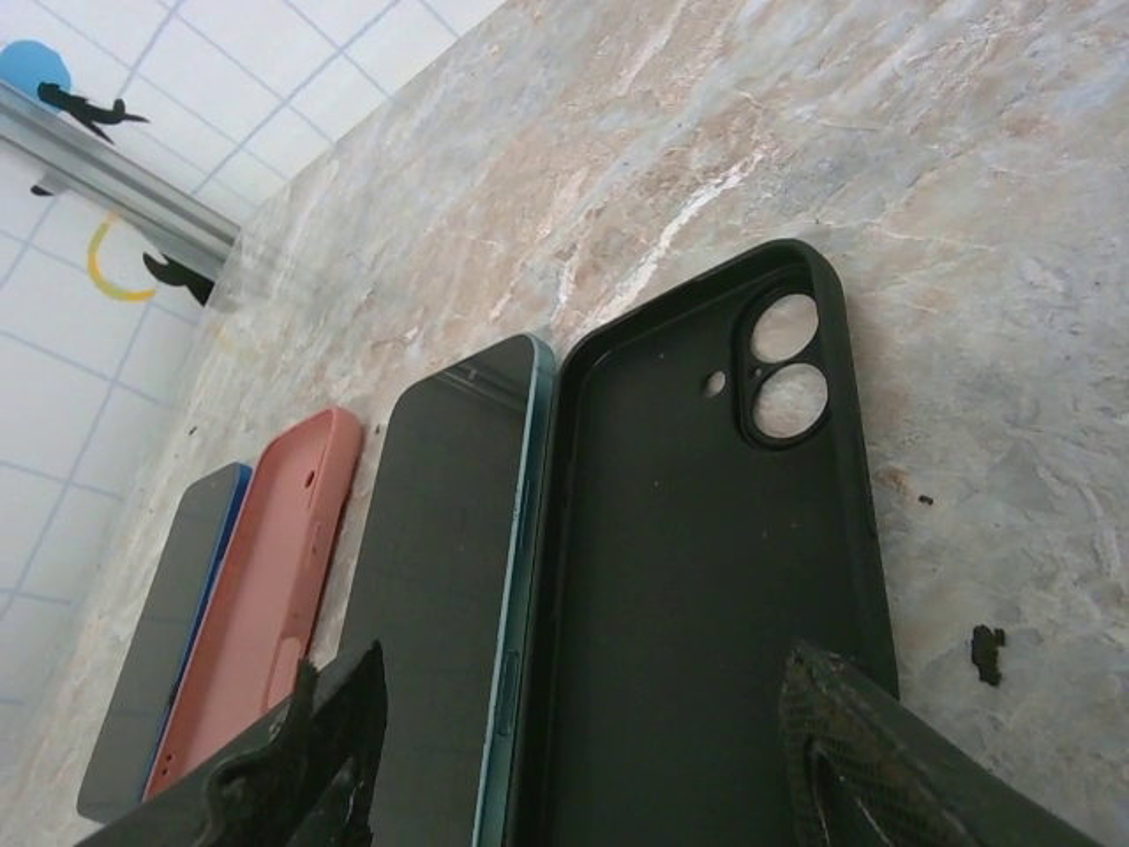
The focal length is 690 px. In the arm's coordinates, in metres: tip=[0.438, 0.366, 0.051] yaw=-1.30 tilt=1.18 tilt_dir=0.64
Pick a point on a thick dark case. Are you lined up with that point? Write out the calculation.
Thick dark case: at (702, 542)
Going straight down, the gripper lands at: (730, 716)
Gap right in the picture ~ -0.001 m
Gap up in the picture ~ 0.033 m
Picture right, in the arm's axes = (cos(yaw), sin(yaw)) = (cos(-1.30), sin(-1.30)) = (0.267, -0.964)
Picture up, in the arm's axes = (-sin(yaw), cos(yaw)) = (0.964, 0.267)
Move = gap right * picture right + gap up * picture up = -0.001 * (0.267, -0.964) + 0.033 * (0.964, 0.267) = (0.032, 0.010) m
Goal = tip + move = (0.438, 0.366) + (0.032, 0.010) = (0.470, 0.376) m
Length of the move = sqrt(0.032**2 + 0.010**2) = 0.034 m
Lined up (within 0.02 m)? 0.034 >= 0.02, so no
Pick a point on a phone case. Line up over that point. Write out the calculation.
Phone case: at (260, 616)
Going straight down, the gripper lands at: (730, 716)
Gap right in the picture ~ -0.180 m
Gap up in the picture ~ 0.055 m
Picture right, in the arm's axes = (cos(yaw), sin(yaw)) = (cos(-1.30), sin(-1.30)) = (0.267, -0.964)
Picture up, in the arm's axes = (-sin(yaw), cos(yaw)) = (0.964, 0.267)
Move = gap right * picture right + gap up * picture up = -0.180 * (0.267, -0.964) + 0.055 * (0.964, 0.267) = (0.005, 0.188) m
Goal = tip + move = (0.438, 0.366) + (0.005, 0.188) = (0.443, 0.554) m
Length of the move = sqrt(0.005**2 + 0.188**2) = 0.188 m
Lined up before moving (within 0.02 m)? 0.188 >= 0.02, so no
